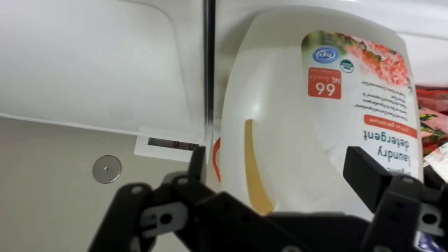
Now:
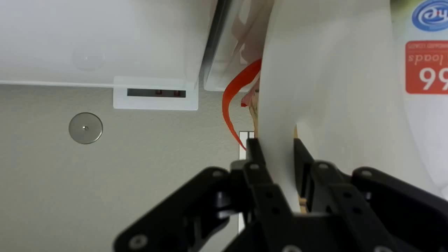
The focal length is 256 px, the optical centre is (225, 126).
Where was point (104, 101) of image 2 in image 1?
[127, 147]
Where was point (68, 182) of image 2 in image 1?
[80, 217]
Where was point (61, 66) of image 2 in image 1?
[97, 112]
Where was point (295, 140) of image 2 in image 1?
moved
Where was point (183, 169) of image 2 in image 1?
hidden
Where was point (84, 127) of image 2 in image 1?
[105, 168]
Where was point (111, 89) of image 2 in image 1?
[135, 137]
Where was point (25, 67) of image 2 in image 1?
[70, 111]
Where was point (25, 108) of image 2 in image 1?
[63, 146]
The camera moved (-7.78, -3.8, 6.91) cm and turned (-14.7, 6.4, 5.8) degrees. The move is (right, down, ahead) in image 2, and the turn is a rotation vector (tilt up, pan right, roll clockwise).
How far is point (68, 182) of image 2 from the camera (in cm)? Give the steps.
Same point in image 1: (80, 217)
Lens distortion: small
With the camera's turn undone = (80, 217) rotated by (14.7, -6.4, -5.8) degrees = (58, 167)
Disparity in y = 167 - 182 = -15 px
Pixels from centre = 167 - 126 = 41 px
Depth = (focal length * move down - pixels from centre * move ahead) / disparity = (256 * (-3.8) - 41 * 6.91) / (-15) = (-972.8 - 283.31) / (-15) = -1256.11 / (-15) = 83.7 cm
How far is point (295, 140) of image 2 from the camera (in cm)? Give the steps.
Same point in image 1: it moved, so can't triangulate
Depth by eye ~ 16.0 cm
